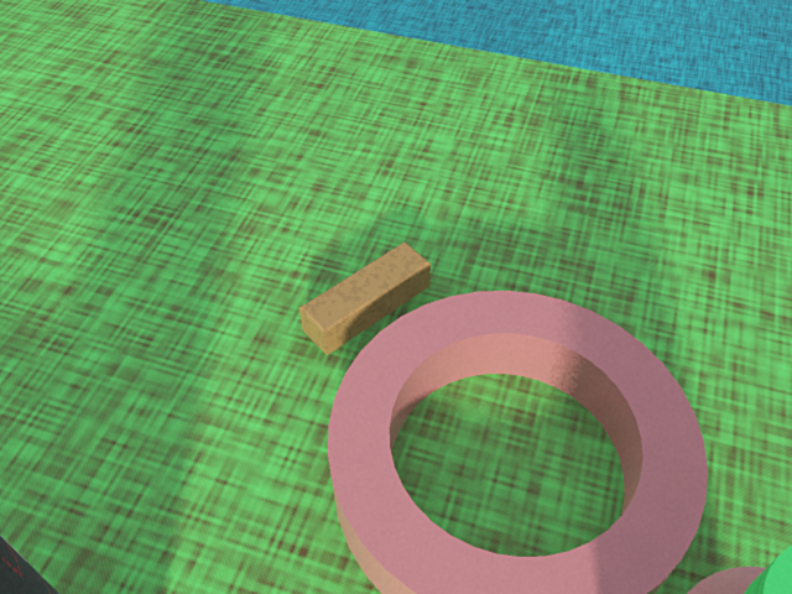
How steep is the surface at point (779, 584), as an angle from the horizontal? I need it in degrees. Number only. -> 0
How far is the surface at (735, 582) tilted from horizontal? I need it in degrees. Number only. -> 67
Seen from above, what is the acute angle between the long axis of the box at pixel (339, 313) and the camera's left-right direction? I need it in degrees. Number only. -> 41
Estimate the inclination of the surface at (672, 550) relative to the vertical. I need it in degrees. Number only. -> 90
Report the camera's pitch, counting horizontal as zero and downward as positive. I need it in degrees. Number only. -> 50
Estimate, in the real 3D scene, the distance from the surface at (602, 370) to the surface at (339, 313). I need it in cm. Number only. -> 9.2
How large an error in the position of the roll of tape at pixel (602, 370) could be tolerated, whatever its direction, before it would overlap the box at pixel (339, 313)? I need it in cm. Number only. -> 1.8
